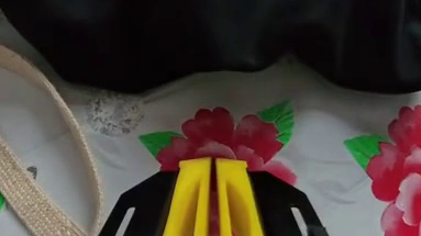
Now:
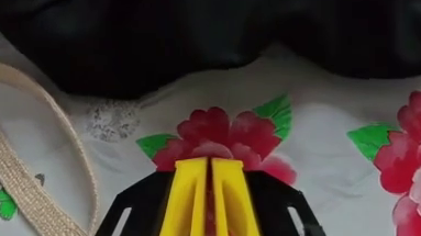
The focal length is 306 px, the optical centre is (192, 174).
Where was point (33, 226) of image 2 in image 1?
[24, 223]
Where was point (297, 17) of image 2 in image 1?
[311, 27]
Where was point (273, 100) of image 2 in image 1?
[276, 105]
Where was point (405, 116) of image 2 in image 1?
[394, 129]
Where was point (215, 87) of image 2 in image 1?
[221, 88]
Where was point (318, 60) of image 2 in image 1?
[323, 70]
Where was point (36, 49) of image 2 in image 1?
[39, 32]
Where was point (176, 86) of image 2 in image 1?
[182, 83]
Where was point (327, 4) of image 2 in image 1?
[338, 18]
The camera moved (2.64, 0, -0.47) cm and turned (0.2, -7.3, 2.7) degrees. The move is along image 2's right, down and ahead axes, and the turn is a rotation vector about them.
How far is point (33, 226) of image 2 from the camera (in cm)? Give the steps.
In image 1: (24, 223)
Lens distortion: too large to triangulate
Estimated depth ≈ 18.6 cm
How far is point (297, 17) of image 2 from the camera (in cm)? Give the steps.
In image 1: (311, 27)
Lens distortion: too large to triangulate
Estimated depth ≈ 15.6 cm
